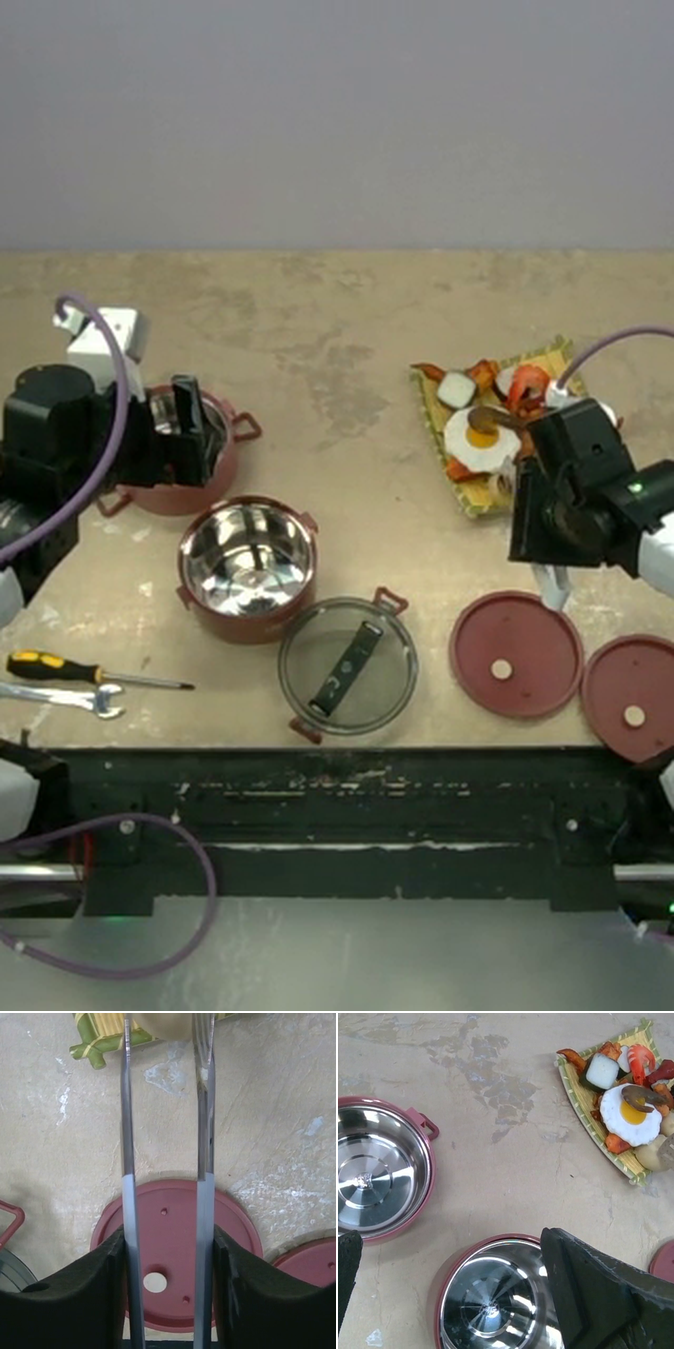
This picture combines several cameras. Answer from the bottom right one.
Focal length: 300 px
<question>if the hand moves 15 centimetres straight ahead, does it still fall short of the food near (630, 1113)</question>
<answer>yes</answer>
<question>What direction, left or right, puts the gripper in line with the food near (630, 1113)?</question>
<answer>right</answer>
